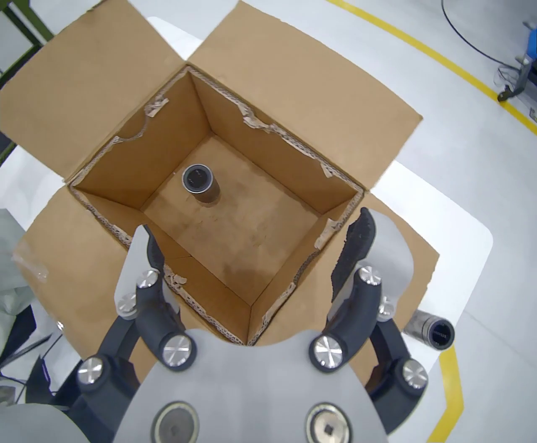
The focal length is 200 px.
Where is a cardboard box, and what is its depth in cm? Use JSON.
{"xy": [295, 133], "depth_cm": 24.6}
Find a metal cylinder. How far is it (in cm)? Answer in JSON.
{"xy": [428, 328], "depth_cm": 29.2}
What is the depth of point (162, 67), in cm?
26.0
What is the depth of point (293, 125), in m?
0.247
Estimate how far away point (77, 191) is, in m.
0.242
